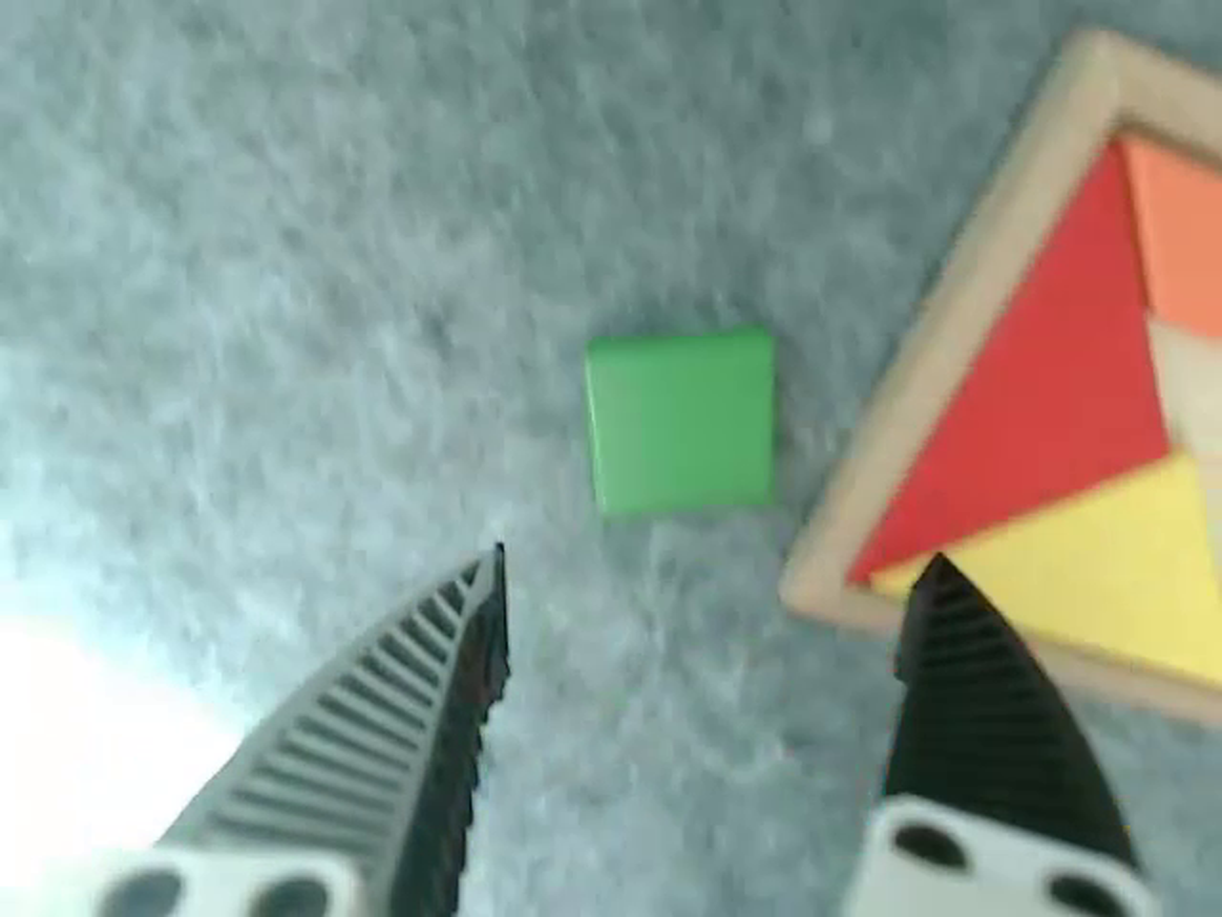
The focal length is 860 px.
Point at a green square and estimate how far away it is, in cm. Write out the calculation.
Pixel: (682, 419)
Endpoints: (588, 429), (773, 417)
Apparent size = sqrt((773 - 588)^2 + (429 - 417)^2) = 185 px
Actual size ≈ 3.4 cm
Depth = focal length * actual size / apparent size = 860 * 3.4 / 185 = 15.8 cm
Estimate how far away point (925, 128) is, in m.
0.144
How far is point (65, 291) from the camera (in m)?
0.151
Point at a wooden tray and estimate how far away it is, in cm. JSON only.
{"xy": [951, 306], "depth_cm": 14.9}
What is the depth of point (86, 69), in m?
0.134
